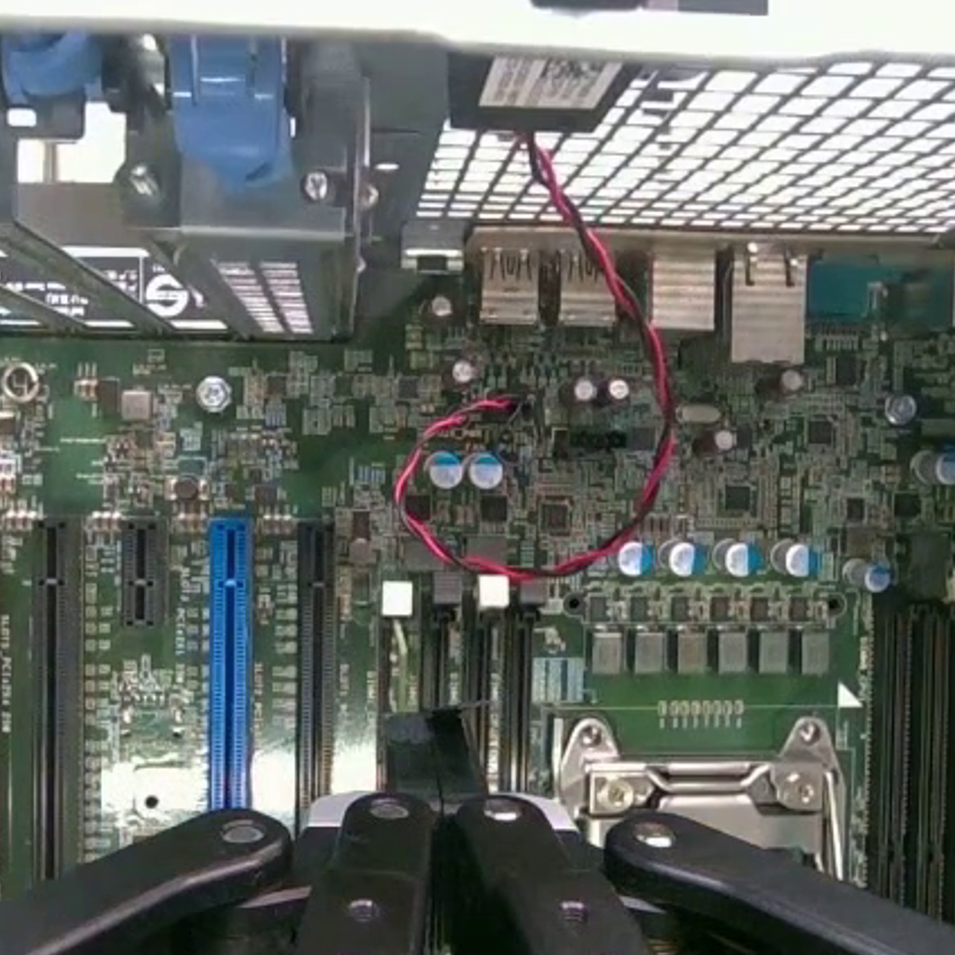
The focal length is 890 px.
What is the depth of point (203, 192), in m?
0.104
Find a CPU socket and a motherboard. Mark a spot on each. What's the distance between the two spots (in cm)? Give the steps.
CPU socket: pixel (697, 773), depth ~ 21.7 cm
Motherboard: pixel (347, 471), depth ~ 21.6 cm
Gap in the image plane ~ 11.4 cm
Depth gap = 21.7 - 21.6 = 0.1 cm
Total distance = sqrt(gap in the image plane**2 + depth gap**2) = sqrt(11.4**2 + 0.1**2) = 11.4 cm
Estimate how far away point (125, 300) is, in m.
0.168
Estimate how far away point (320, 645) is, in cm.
21.2
